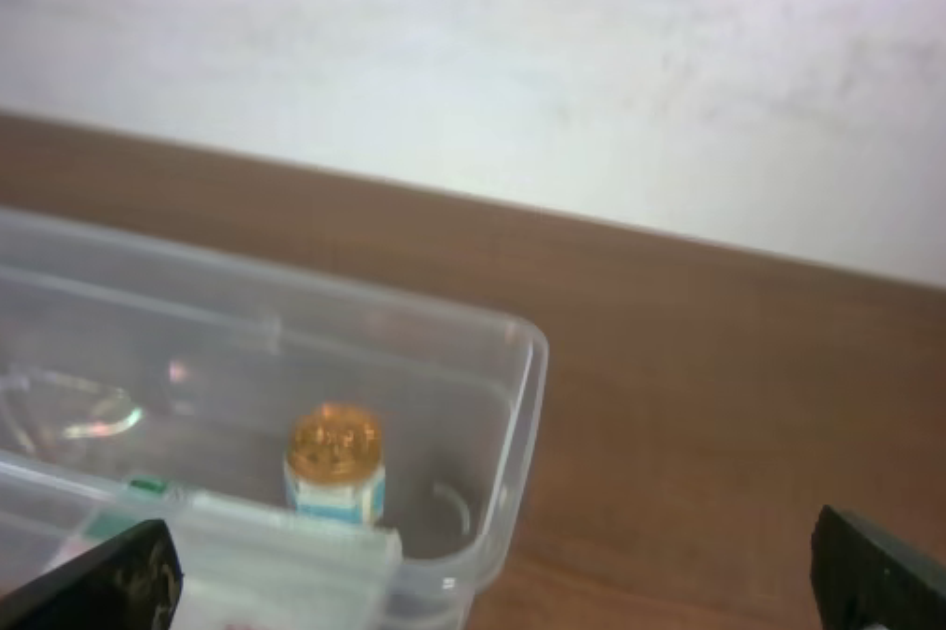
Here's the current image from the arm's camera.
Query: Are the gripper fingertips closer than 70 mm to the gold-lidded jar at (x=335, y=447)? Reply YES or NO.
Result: NO
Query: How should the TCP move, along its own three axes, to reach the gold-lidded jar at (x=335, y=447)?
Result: 56 mm left, 77 mm down, 136 mm forward
